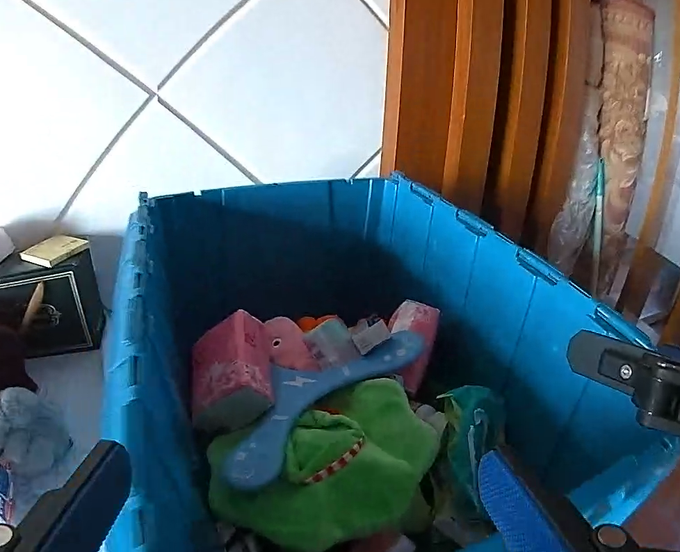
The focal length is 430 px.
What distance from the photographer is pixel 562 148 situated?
86.3 cm

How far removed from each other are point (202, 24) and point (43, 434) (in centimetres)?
71.4

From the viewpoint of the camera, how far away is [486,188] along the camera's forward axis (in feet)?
2.992

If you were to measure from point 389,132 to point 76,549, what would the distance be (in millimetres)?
819

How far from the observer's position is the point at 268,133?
31.20 inches

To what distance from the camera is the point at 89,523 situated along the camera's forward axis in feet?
0.241

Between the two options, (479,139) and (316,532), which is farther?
(479,139)

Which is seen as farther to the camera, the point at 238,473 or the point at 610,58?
the point at 610,58

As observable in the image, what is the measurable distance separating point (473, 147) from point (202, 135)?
1.716 ft

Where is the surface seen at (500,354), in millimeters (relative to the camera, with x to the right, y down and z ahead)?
(186, 86, 464)

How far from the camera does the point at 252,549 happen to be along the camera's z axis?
11.80 inches

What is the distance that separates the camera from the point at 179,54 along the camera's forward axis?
0.657 m

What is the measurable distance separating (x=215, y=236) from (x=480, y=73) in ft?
1.899

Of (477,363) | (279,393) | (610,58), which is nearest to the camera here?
(279,393)

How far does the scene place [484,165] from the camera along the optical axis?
0.834 m

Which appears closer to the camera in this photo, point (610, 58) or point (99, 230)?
point (99, 230)

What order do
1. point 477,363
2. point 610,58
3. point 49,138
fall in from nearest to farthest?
point 477,363
point 49,138
point 610,58

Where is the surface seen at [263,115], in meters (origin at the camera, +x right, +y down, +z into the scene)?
(-0.139, -0.310, 0.772)

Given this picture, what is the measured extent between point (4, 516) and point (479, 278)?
66.5cm

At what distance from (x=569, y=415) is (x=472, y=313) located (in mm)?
181

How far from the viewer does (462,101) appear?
757 mm

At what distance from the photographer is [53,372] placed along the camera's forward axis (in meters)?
0.621

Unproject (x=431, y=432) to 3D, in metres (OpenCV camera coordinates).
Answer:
(0.087, 0.143, 0.375)
